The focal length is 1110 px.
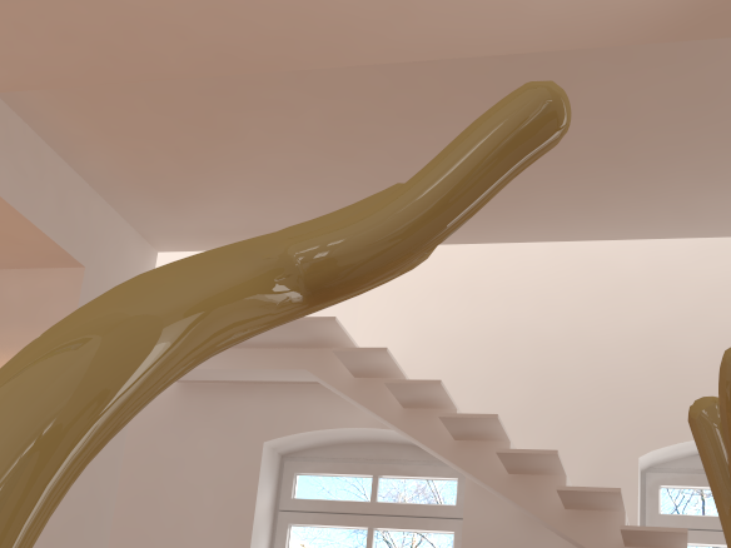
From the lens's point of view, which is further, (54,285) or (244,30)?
(54,285)

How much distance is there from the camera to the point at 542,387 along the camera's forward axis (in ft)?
21.8

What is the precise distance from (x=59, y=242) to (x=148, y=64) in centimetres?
177

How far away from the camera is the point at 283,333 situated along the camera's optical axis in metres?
6.19

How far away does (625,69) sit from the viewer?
422 cm

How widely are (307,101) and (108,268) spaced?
5.46ft

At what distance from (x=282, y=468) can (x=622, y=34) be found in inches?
179

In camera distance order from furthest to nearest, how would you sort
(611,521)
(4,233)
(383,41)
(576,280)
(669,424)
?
(576,280), (669,424), (611,521), (4,233), (383,41)

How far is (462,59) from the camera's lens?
4256 millimetres

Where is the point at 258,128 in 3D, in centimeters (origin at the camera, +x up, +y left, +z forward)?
(63, 47, 487)

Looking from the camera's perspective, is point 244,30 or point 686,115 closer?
point 244,30

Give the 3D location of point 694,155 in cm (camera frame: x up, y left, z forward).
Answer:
(50, -139, 475)

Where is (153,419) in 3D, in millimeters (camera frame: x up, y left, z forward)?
(-956, 1392, 7219)

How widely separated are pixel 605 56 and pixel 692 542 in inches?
133

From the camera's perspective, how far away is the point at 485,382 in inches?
265

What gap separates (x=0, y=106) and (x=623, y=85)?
103 inches

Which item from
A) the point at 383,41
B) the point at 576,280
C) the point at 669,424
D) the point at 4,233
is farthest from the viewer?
the point at 576,280

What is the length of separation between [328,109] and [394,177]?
622 mm

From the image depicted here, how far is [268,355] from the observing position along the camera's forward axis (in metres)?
6.43

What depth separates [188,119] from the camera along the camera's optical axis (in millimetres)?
4859

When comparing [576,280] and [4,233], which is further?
[576,280]

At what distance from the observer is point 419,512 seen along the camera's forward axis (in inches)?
270

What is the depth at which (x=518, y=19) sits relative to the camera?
3340mm
